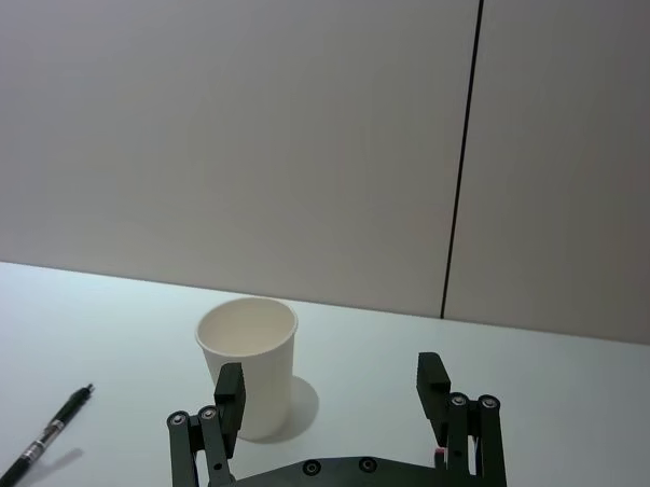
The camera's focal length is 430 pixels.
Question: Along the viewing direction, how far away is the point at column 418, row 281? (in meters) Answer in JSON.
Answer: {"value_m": 0.535}

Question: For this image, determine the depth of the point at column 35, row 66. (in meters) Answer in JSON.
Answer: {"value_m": 0.540}

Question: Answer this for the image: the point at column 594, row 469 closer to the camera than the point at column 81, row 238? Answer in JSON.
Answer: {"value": true}

